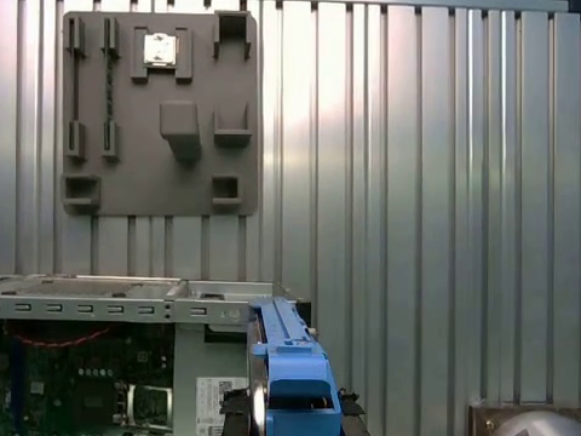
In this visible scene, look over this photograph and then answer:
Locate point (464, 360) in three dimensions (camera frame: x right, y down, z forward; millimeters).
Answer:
(196, 161, 550)

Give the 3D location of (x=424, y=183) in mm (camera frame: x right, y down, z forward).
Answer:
(149, -38, 553)

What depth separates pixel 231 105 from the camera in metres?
0.52

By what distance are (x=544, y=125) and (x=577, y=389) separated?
1.008 feet

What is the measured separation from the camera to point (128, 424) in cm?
47.6

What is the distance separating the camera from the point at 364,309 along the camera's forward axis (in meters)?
0.54

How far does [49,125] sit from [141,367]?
0.28 m

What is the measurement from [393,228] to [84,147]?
1.136 feet

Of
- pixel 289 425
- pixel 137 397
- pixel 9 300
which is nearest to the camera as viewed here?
pixel 289 425

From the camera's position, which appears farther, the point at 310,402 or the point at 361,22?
the point at 361,22

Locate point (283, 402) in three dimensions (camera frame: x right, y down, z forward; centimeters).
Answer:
(-0.2, 5.3, 13.5)

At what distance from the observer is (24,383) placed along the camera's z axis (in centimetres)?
46.3

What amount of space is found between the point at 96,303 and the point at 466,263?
40.5 centimetres

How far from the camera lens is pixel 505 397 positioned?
0.56m

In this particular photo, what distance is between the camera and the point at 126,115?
1.642 ft

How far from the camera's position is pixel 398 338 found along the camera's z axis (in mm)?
540

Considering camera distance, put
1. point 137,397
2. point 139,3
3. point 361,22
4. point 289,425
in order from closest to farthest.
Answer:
point 289,425 < point 137,397 < point 139,3 < point 361,22

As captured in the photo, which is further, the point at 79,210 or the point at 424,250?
the point at 424,250

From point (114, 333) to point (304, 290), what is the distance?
20.6 centimetres

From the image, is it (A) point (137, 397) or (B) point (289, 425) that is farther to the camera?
(A) point (137, 397)

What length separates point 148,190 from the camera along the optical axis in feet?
1.65

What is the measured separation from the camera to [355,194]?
1.773ft

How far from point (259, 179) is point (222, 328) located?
0.22 metres
